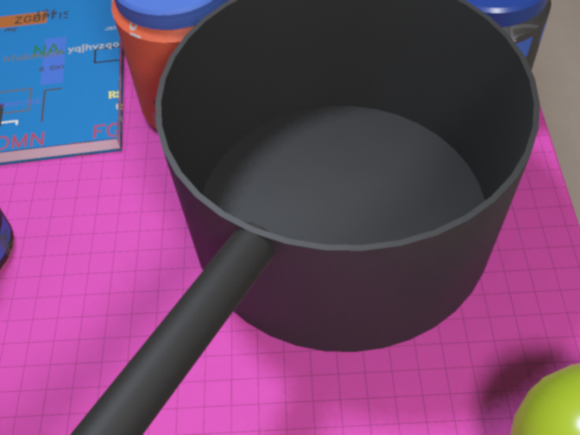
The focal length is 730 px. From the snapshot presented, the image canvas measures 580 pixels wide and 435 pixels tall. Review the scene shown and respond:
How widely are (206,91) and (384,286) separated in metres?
0.176

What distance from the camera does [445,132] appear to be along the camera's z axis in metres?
0.502

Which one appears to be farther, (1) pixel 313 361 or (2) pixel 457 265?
(1) pixel 313 361

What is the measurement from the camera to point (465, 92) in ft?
1.519

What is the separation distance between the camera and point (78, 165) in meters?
0.516

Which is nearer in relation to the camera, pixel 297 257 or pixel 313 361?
pixel 297 257

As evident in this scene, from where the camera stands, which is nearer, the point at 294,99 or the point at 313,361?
the point at 313,361

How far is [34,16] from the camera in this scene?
0.588m

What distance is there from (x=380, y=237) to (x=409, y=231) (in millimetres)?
19

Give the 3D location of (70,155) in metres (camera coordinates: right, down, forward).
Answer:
(-0.156, -0.044, 0.520)

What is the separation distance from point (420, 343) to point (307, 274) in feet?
0.362

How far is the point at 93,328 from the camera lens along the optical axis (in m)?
0.442

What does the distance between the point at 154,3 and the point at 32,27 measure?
192mm

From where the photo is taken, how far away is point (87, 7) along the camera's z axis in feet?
1.941

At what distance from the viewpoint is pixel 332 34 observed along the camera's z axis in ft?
1.574

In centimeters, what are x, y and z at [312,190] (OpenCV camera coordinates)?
(1.5, -1.8, 48.9)

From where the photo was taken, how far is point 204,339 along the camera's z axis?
0.304 meters

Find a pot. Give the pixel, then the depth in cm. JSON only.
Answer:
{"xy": [330, 169], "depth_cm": 49.9}
